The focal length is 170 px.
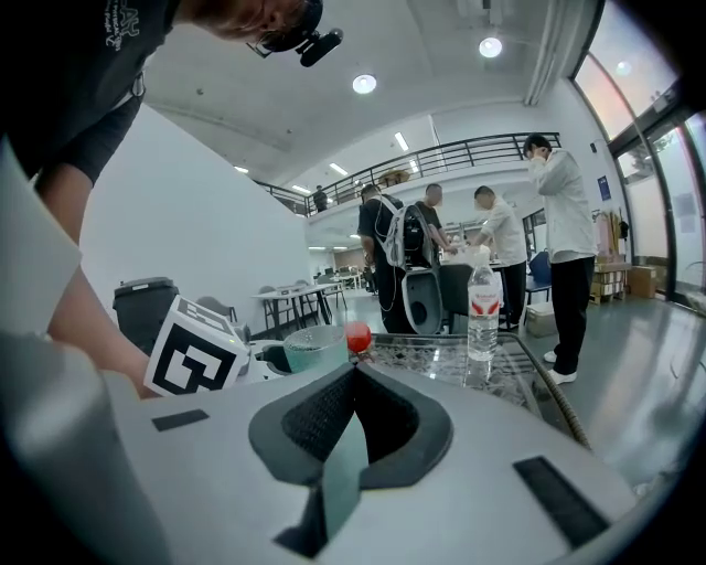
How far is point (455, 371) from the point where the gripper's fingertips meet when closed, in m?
0.336

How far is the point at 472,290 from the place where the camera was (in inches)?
11.70

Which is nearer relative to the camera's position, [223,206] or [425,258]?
[425,258]

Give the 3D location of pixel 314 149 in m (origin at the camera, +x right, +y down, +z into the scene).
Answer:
(-1.319, -4.373, 4.600)

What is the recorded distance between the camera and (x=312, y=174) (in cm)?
629.3

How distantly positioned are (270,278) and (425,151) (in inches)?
180.29

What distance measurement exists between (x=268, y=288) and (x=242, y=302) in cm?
50.9

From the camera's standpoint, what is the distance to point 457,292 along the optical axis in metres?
1.183

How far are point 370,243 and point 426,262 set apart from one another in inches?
16.66

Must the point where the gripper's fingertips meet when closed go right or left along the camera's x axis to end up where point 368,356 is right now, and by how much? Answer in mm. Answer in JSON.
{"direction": "right", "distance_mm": 45}

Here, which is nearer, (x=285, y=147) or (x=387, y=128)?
(x=387, y=128)

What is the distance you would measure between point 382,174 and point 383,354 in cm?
516.5

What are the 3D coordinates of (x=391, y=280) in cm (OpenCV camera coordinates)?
(24.6, -0.4, 111.6)

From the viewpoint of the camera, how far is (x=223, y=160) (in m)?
1.812

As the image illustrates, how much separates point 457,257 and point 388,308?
979 millimetres

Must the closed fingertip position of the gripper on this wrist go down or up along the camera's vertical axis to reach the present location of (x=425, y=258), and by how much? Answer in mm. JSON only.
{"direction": "up", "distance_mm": 215}

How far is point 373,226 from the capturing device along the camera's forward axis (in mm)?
1101

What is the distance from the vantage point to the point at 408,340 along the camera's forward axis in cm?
46.8

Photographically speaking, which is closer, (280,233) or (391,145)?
(280,233)

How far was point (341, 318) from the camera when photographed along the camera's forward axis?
3.241 metres

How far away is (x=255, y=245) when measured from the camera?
2374 millimetres

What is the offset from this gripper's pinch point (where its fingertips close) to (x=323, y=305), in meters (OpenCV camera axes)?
(-0.309, 0.188, 1.563)

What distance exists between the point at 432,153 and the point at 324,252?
6.183 meters

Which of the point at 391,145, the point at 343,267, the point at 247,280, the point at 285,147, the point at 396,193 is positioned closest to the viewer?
the point at 247,280

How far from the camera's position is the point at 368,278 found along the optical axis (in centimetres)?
529.9

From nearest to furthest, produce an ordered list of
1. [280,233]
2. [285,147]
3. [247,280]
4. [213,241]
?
1. [213,241]
2. [247,280]
3. [280,233]
4. [285,147]

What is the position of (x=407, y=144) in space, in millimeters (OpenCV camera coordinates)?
(1976, -5152, 5048)
